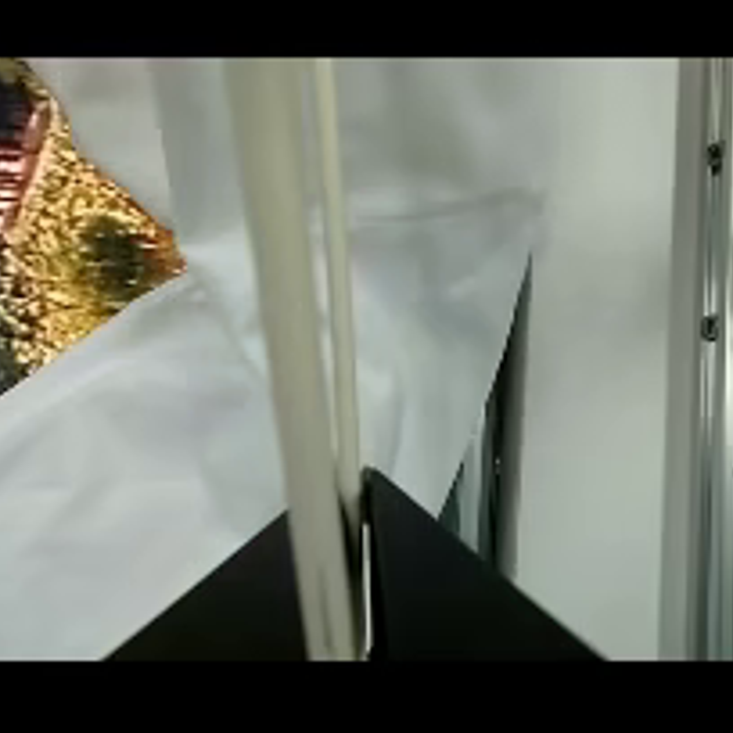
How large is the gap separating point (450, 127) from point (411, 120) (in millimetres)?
15

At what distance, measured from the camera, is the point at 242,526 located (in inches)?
10.99

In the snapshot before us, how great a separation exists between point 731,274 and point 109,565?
25.3 cm

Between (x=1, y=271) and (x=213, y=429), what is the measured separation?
0.083 metres

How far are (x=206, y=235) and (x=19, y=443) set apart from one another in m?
0.088

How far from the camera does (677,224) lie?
34.4 cm

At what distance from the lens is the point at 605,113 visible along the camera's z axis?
1.109ft

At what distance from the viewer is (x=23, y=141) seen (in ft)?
0.887

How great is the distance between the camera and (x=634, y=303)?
0.338 meters

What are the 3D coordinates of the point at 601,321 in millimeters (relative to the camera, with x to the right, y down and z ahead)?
(90, -17, 333)

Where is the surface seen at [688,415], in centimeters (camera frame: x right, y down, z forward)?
(12.5, 1.9, 34.2)

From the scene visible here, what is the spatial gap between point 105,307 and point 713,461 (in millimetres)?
232

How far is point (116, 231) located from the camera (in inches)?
10.92

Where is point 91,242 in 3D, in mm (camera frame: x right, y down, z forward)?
(-89, -40, 275)

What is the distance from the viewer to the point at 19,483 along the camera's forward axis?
265 mm

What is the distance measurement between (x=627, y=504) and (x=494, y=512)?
0.055m

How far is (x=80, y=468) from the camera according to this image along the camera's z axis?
27.0 cm

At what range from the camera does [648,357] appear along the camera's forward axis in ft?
1.111
